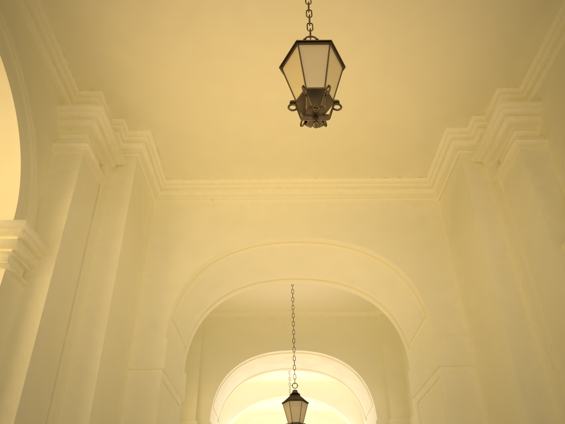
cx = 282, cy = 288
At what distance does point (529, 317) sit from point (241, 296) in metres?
6.58

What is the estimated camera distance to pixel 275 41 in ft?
18.1

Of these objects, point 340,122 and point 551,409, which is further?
point 340,122

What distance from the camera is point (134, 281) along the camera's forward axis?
6.53m

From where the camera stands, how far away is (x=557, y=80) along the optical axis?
547 centimetres

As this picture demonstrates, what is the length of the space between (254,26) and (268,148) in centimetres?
183

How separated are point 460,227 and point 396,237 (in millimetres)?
934

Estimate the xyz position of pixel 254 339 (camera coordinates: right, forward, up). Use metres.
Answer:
(-0.66, 11.30, -1.18)

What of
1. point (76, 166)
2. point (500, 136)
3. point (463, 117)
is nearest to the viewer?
point (76, 166)

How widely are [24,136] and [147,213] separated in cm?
241

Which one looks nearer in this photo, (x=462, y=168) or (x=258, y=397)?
(x=462, y=168)

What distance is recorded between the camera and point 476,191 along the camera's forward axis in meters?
6.37

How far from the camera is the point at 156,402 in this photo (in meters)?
6.03

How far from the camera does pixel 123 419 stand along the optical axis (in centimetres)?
592

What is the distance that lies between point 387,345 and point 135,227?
670 centimetres

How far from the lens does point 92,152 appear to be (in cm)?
578

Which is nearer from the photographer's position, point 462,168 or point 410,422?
point 462,168

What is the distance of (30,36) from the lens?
5165 mm

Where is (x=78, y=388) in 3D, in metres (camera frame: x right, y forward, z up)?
(-2.16, 5.09, -1.05)

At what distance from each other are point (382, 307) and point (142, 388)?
4.10m

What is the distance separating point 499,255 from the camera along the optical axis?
5892 mm

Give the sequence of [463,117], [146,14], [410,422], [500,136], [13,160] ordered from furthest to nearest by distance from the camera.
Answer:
[410,422]
[463,117]
[500,136]
[146,14]
[13,160]

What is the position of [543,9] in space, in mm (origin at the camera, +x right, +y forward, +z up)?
(2829, 5243, 3031)
